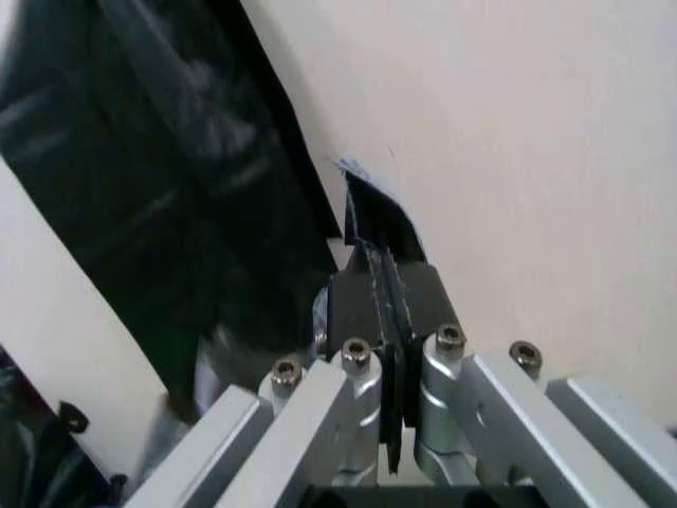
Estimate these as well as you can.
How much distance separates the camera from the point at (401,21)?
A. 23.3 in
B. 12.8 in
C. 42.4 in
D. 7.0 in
B
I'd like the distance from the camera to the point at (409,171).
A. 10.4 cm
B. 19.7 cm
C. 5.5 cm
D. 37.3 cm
D
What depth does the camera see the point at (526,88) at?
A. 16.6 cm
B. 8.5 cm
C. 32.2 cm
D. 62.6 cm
C
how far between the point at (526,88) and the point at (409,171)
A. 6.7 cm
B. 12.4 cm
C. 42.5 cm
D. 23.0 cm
B
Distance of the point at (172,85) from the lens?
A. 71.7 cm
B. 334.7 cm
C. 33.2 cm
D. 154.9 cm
C
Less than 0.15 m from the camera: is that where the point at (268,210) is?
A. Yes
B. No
B
